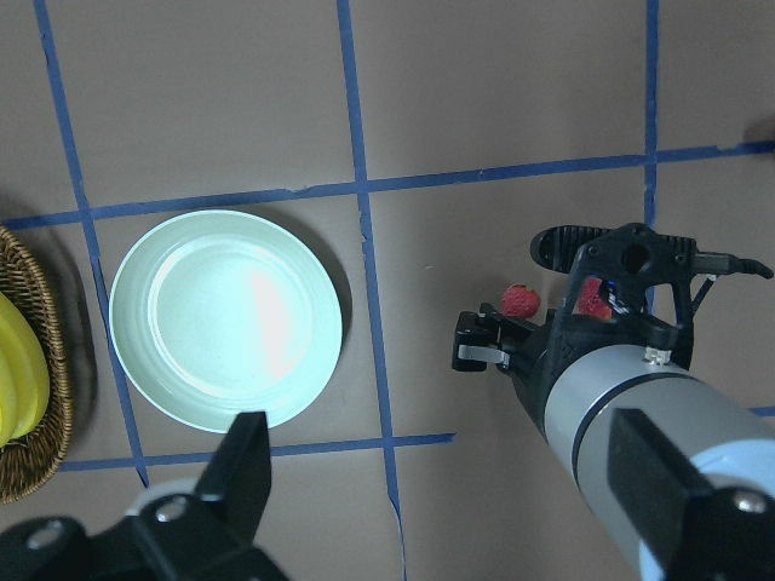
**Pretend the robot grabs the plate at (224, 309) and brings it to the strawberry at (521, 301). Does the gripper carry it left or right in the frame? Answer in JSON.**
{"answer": "right"}

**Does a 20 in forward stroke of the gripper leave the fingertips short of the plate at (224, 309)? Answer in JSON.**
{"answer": false}

